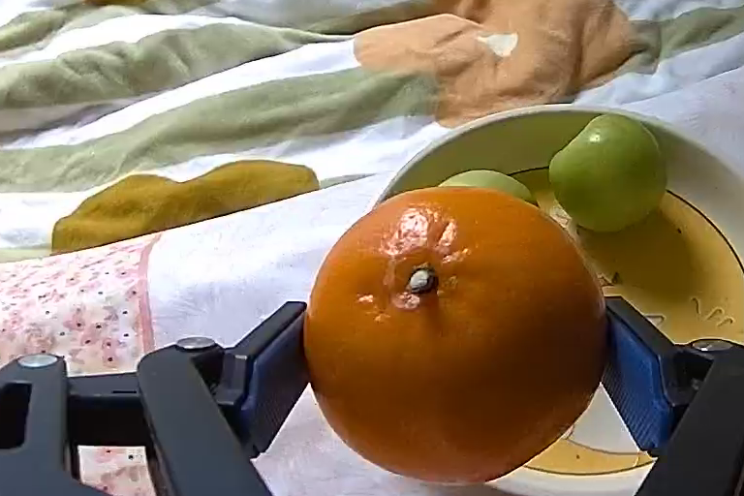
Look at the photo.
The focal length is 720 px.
Q1. Does hugging the left side of the frame give less or more clearance from the bowl at (716, 259) than hugging the right side?
A: less
B: more
A1. B

Q2. To get the bowl at (716, 259) out of the picture by the longest sideways route, do I slide it right or left?
A: left
B: right
A2. A

